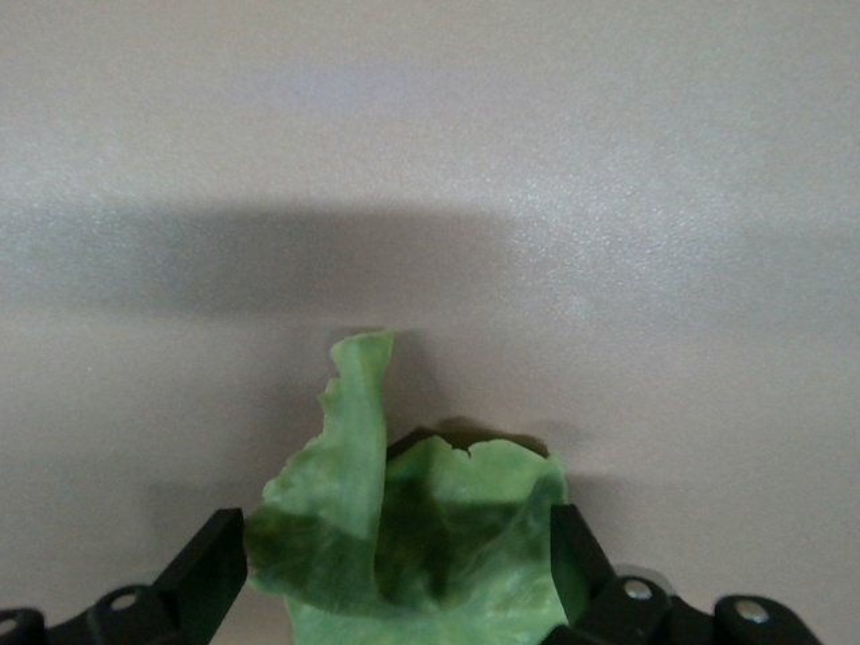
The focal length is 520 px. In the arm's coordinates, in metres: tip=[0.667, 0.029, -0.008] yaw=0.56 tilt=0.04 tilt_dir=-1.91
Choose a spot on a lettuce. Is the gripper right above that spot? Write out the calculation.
Lettuce: pixel (417, 538)
Where the gripper would land: (398, 513)
Error right in the image ≈ 0.007 m
Error up in the image ≈ 0.004 m
Image right, in the arm's axes = (cos(yaw), sin(yaw)) = (cos(0.56), sin(0.56)) = (0.847, 0.531)
Image up, in the arm's axes = (-sin(yaw), cos(yaw)) = (-0.531, 0.847)
Move = error right * image right + error up * image up = 0.007 * (0.847, 0.531) + 0.004 * (-0.531, 0.847) = (0.004, 0.007) m
New position = tip + move = (0.667, 0.029) + (0.004, 0.007) = (0.671, 0.036) m
Length of the move = sqrt(0.004^2 + 0.007^2) = 0.008 m
Lined up (within 0.02 m)? 0.008 < 0.02, so yes
